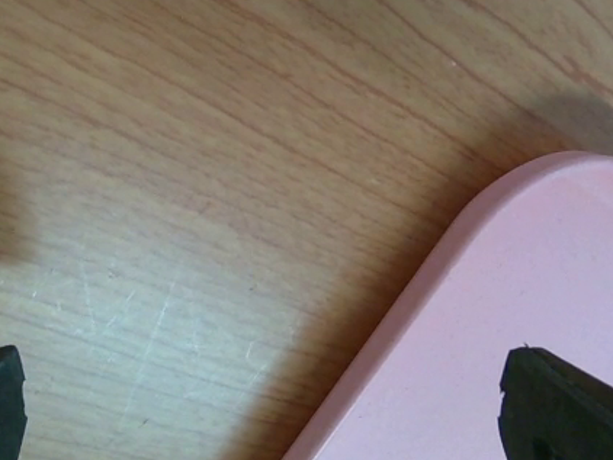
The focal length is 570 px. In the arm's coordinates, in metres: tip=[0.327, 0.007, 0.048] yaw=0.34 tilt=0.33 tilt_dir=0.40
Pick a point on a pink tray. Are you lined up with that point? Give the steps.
Pink tray: pixel (575, 261)
Going straight down, the gripper lands at: (210, 271)
Offset right in the picture ≈ 0.105 m
Offset up in the picture ≈ -0.016 m
Picture right, in the arm's axes = (cos(yaw), sin(yaw)) = (cos(0.34), sin(0.34)) = (0.943, 0.333)
Picture up, in the arm's axes = (-sin(yaw), cos(yaw)) = (-0.333, 0.943)
Move = offset right × picture right + offset up × picture up = 0.105 × (0.943, 0.333) + (-0.016) × (-0.333, 0.943) = (0.104, 0.020) m
New position = tip + move = (0.327, 0.007) + (0.104, 0.020) = (0.431, 0.027) m
Distance to move = √(0.104² + 0.020²) = 0.106 m
Lined up (within 0.02 m)? 0.106 ≥ 0.02, so no
